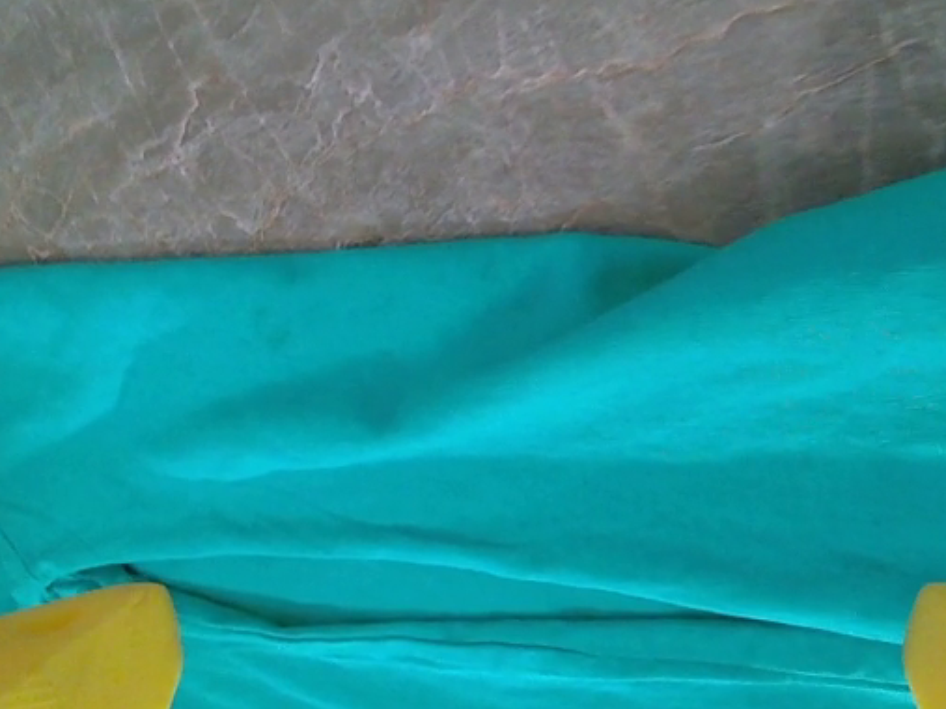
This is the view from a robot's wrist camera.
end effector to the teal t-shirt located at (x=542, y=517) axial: 9 centimeters
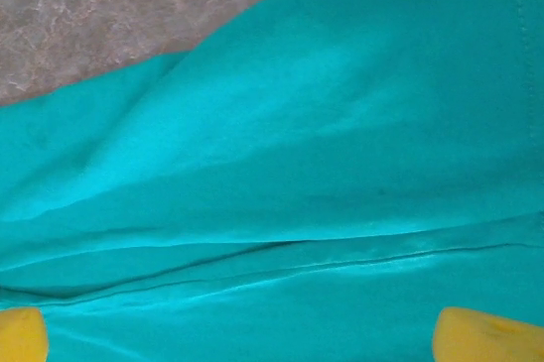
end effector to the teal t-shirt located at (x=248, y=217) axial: 9 centimeters
